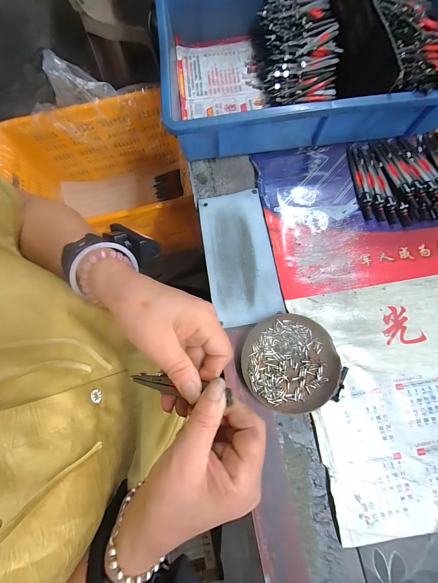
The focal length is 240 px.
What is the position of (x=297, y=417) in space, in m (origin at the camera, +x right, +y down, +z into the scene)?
(0.096, 0.154, 0.298)

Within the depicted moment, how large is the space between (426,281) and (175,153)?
0.78m

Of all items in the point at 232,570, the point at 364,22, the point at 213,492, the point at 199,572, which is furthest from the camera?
the point at 232,570

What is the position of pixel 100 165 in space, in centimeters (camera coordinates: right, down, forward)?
(-38.7, -41.5, 78.7)

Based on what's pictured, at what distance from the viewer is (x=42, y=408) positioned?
186mm

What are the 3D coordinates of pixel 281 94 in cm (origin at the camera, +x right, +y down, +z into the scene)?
(10.0, -31.4, 37.6)

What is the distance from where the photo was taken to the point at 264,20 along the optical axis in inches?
15.72

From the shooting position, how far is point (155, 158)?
792 mm

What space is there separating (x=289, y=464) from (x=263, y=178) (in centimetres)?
38.8

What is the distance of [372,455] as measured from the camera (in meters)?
0.28

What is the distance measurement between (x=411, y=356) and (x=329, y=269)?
0.486 feet

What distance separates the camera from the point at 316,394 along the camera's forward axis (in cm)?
29.1

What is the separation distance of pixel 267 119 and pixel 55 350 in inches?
14.00

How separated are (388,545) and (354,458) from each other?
85mm

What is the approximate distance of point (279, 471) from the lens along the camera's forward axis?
0.29 m

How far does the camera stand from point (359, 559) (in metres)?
0.26

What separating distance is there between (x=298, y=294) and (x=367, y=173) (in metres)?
0.23

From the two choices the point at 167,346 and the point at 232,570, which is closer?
the point at 167,346

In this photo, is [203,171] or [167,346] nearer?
[167,346]

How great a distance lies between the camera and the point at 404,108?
0.32 metres

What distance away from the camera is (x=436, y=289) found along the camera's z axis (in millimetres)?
327

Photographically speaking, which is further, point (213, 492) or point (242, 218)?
point (242, 218)

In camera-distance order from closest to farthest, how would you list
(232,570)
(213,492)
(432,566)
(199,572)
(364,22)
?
1. (213,492)
2. (432,566)
3. (364,22)
4. (199,572)
5. (232,570)
